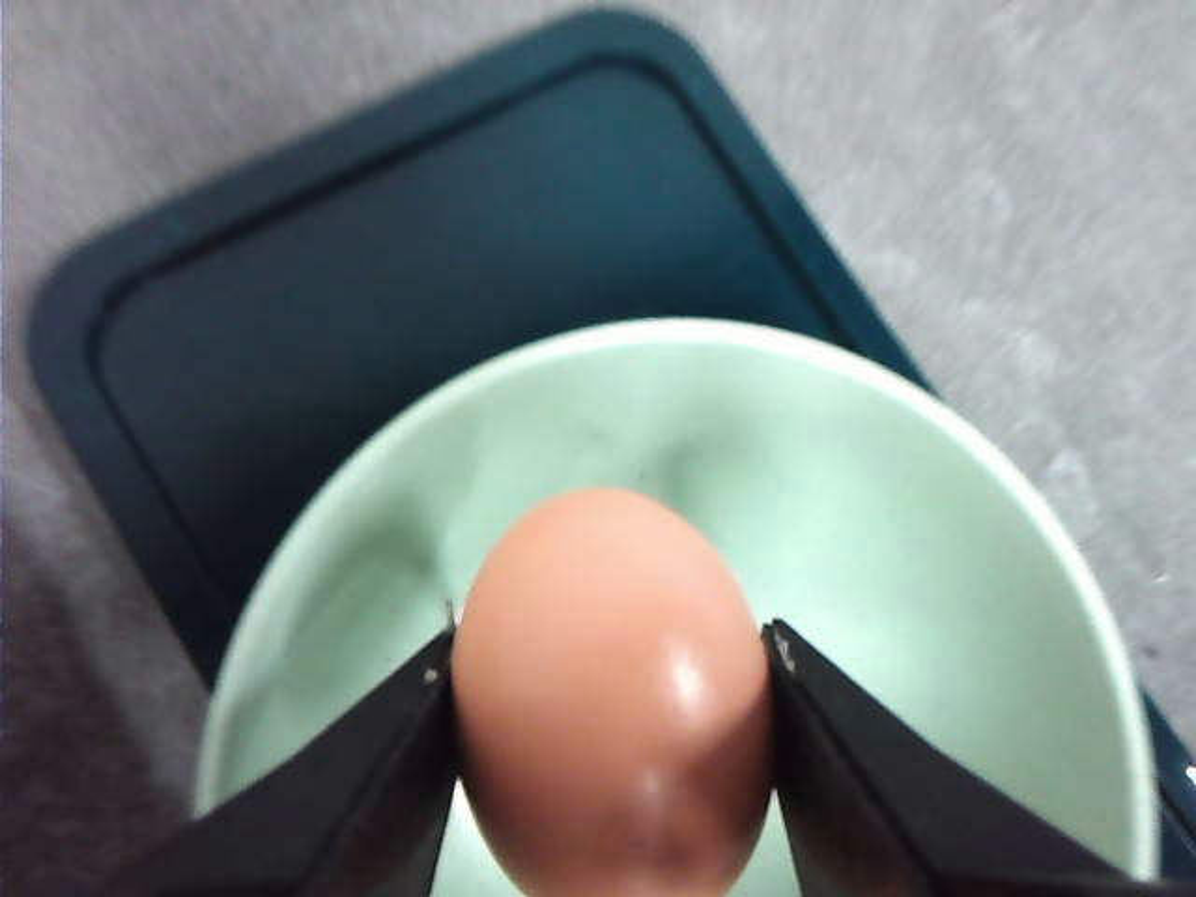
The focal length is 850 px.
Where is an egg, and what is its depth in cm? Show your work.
Pixel: (612, 671)
Endpoints: (455, 692), (767, 692)
Size in the image = 767 - 455 = 312 px
Real size ≈ 3.9 cm
Depth = focal length × real size / size in the image = 850 × 3.9 / 312 = 10.6 cm
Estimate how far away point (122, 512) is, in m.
0.17
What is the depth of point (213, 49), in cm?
19.8
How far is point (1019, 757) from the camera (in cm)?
13.9
